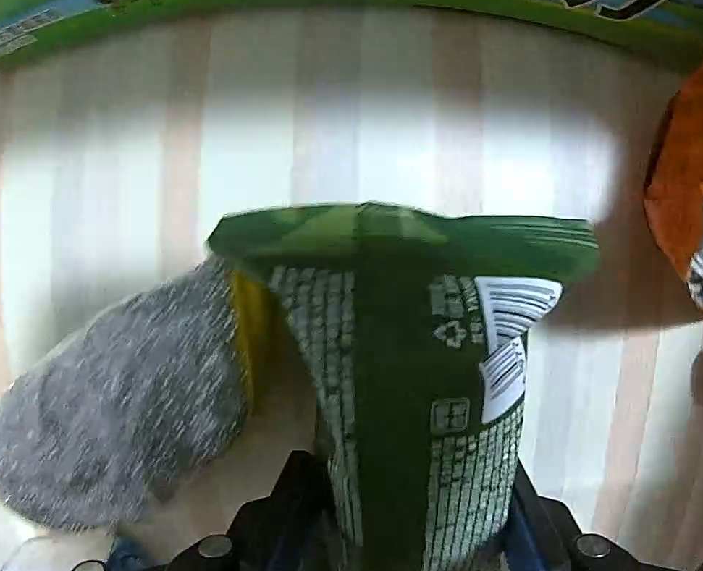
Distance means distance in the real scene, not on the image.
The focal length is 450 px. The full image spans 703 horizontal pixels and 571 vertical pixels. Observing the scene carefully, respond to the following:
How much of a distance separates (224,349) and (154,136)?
5.7 centimetres

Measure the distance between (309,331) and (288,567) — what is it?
0.045 meters

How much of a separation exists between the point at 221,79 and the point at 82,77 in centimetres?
4.3

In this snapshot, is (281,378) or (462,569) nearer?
(462,569)

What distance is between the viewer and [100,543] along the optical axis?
98mm

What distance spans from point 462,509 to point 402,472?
1.6 cm

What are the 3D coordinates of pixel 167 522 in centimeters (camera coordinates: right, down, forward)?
(-5.4, 6.5, 10.6)

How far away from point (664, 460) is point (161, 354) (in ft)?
0.471

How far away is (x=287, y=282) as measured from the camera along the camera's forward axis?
0.072 m

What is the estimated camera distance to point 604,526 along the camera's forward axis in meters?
0.107

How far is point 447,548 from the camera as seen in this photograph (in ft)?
0.251

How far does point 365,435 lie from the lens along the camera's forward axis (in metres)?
0.071

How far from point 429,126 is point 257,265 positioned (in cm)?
5.5

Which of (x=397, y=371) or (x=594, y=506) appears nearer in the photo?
(x=397, y=371)

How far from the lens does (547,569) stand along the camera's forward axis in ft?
0.190

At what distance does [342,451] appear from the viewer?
2.87 inches

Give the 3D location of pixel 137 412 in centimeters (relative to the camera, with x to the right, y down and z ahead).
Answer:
(-4.7, 2.6, 8.6)

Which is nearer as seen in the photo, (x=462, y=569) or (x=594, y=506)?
(x=462, y=569)

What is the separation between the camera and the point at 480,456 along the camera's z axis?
0.238 feet

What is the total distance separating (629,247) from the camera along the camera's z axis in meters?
0.103

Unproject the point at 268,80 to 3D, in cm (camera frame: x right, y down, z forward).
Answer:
(-2.1, -5.0, 9.9)
